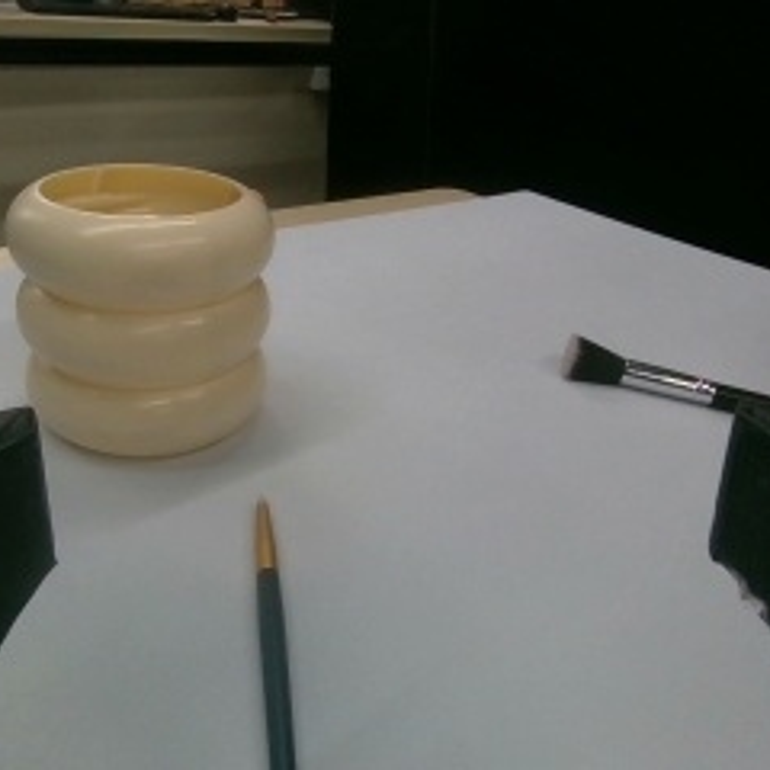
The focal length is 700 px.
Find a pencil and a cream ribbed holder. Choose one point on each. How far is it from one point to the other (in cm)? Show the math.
Pencil: pixel (267, 553), depth ≈ 23.4 cm
Cream ribbed holder: pixel (139, 239), depth ≈ 23.7 cm
Gap across the image ≈ 11.5 cm
Depth gap = 23.7 - 23.4 = 0.3 cm
Total distance = √(gap across the image² + depth gap²) = √(11.5² + 0.3²) = 11.5 cm
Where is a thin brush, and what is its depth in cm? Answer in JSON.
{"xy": [591, 364], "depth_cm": 36.4}
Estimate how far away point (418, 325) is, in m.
0.414
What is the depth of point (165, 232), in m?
0.239
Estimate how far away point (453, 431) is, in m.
0.318
